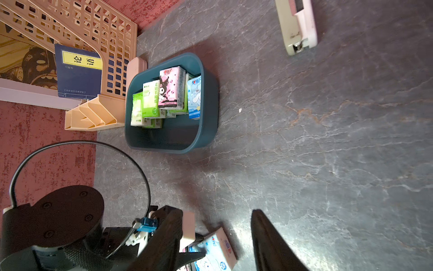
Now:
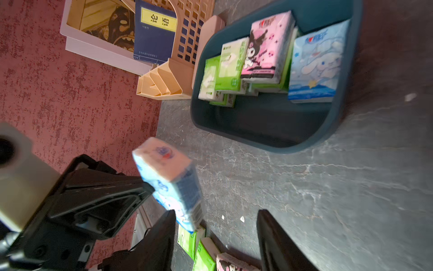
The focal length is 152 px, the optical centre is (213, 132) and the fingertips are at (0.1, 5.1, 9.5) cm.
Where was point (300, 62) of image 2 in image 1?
[191, 95]
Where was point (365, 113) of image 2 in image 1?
[227, 120]
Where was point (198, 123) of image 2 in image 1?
[134, 146]
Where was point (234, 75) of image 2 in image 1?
[153, 106]
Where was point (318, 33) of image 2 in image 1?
[197, 78]
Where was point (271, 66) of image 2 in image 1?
[174, 99]
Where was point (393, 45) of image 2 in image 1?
[231, 84]
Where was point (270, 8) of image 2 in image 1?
[168, 63]
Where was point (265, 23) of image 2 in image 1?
[166, 72]
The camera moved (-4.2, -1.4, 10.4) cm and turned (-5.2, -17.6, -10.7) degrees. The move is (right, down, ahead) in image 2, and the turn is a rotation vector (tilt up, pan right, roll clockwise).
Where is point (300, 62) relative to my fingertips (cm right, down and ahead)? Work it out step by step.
In image 1: (191, 95)
Lens distortion: small
With the camera's turn undone = (191, 95) rotated by (5.2, 17.6, 10.7) degrees = (247, 80)
Disparity in x = 247 - 300 = -53 px
Pixels from centre = 247 - 213 = 34 px
Depth = (focal length × move right - pixels from centre × move ahead) / disparity = (152 × (-4.2) - 34 × 10.4) / (-53) = (-638.4 - 353.6) / (-53) = -992 / (-53) = 18.7 cm
Right of the camera ≈ 10.7 cm
Down from the camera ≈ -8.0 cm
From the fingertips = (right, down, depth) - fingertips = (10.7, -8.0, 18.7) - (0.1, 5.1, 9.5) = (10.6, -13.1, 9.2) cm
Is that point where the fingertips would close? no
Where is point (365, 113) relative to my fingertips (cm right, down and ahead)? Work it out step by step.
In image 1: (227, 120)
Lens distortion: small
With the camera's turn undone = (227, 120) rotated by (5.2, 17.6, 10.7) degrees = (281, 112)
Disparity in x = 281 - 365 = -84 px
Pixels from centre = 281 - 213 = 68 px
Depth = (focal length × move right - pixels from centre × move ahead) / disparity = (152 × (-4.2) - 68 × 10.4) / (-84) = (-638.4 - 707.2) / (-84) = -1345.6 / (-84) = 16.0 cm
Right of the camera = (x - centre x) × depth / focal length = (365 - 213) × 16.0 / 152 = 16.0 cm
Down from the camera = (y - centre y) × depth / focal length = (113 - 132) × 16.0 / 152 = -2.0 cm
From the fingertips = (right, down, depth) - fingertips = (16.0, -2.0, 16.0) - (0.1, 5.1, 9.5) = (15.9, -7.1, 6.5) cm
Is that point where the fingertips would close? no
